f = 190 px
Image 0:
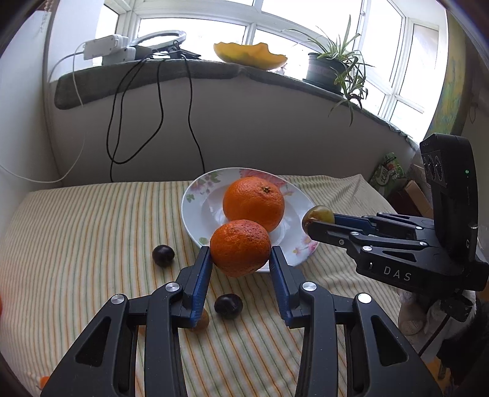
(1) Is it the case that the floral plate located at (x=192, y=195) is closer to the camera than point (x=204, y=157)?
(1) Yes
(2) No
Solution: 1
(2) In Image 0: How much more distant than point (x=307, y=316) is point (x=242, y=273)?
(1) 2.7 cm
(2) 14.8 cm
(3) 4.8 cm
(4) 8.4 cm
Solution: 3
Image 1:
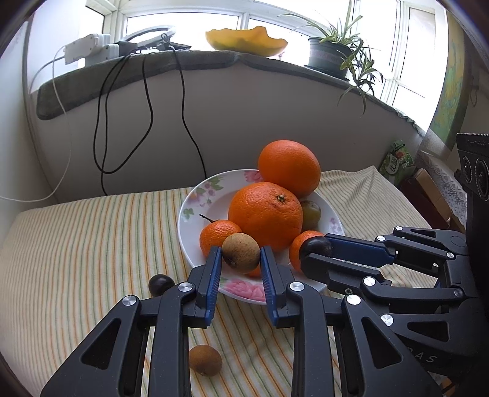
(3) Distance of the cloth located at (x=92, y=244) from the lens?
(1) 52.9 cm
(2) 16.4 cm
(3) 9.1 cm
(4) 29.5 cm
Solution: 2
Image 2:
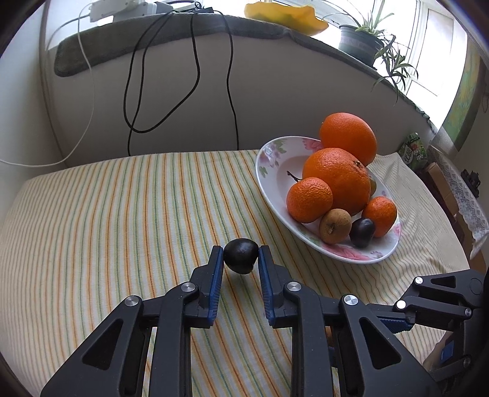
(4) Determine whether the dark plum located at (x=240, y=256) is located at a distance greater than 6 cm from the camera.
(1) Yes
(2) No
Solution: 1
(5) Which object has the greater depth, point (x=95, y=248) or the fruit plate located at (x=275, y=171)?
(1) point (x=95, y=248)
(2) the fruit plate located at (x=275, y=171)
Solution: 2
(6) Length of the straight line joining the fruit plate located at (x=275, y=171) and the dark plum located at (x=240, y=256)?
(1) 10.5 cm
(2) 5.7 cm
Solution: 1
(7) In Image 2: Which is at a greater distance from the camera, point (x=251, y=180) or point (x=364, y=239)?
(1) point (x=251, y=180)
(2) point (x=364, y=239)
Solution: 1
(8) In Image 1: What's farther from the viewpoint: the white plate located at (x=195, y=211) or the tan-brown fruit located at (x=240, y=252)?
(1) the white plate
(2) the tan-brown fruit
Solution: 1
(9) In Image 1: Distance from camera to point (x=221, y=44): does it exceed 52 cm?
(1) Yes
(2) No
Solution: 2
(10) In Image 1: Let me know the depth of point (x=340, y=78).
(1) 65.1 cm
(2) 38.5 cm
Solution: 2
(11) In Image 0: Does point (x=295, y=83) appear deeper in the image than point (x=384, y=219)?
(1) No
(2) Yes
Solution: 2
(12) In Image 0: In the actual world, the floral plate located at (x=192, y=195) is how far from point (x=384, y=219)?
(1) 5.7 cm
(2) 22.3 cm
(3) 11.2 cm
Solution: 2
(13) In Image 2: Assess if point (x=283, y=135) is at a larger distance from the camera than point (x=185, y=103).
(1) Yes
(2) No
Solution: 1
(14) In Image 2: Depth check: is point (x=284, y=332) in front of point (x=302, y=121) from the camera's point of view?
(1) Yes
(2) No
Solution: 1
